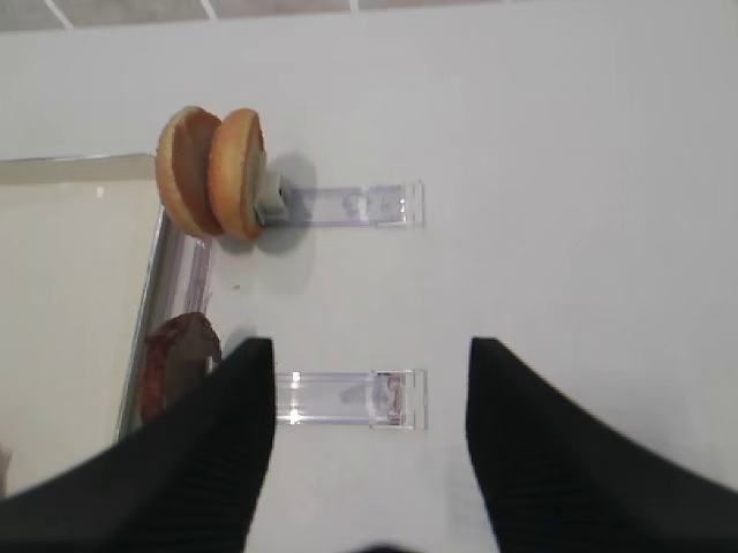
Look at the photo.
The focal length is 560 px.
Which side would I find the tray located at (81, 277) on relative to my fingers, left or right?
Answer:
left
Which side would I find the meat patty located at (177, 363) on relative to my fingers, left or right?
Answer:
left
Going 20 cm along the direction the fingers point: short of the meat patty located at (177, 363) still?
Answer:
no
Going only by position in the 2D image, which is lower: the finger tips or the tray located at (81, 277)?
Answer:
The finger tips are lower in the 2D image.
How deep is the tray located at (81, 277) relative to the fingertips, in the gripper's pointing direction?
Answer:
30.0 cm from the fingertips.
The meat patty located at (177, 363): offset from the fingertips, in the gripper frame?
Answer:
Move the gripper 10.9 cm left, 10.5 cm down and 17.3 cm forward.
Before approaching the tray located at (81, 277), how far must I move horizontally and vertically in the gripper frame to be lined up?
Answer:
The alignment correction needed for the tray located at (81, 277) in the gripper's own frame is 22.3 cm left and 10.7 cm down.
